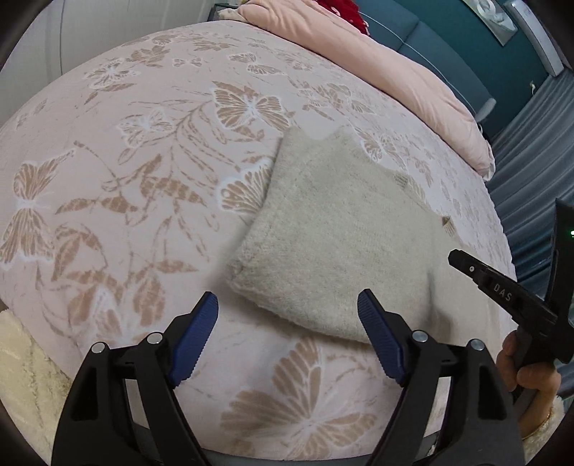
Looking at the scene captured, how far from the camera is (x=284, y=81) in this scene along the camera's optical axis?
0.374 m

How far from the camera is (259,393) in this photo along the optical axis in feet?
0.429

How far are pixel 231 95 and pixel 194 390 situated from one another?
0.358 meters

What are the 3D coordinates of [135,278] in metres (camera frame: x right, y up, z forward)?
(-0.108, -0.033, 0.129)

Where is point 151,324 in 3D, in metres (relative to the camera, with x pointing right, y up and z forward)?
(-0.093, -0.063, 0.122)

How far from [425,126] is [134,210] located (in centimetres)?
115.1

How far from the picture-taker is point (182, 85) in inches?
9.72

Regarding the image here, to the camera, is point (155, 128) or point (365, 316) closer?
point (365, 316)

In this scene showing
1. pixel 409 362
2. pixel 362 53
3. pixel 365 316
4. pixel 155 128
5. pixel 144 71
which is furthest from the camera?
pixel 362 53

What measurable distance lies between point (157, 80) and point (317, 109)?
28.7 cm

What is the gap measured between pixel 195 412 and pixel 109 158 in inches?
9.11

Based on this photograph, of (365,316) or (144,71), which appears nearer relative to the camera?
(365,316)

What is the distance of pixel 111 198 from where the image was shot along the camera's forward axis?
143 millimetres

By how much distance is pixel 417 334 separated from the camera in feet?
0.231

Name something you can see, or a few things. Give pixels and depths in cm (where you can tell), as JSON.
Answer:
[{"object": "pink butterfly-print bedspread", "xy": [143, 161], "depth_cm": 17.2}, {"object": "cream rug", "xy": [21, 358]}, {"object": "folded cream knit sweater", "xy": [344, 244]}]

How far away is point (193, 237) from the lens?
16.5 centimetres

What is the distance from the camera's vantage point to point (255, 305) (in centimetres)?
16.0

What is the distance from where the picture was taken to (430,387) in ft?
0.144
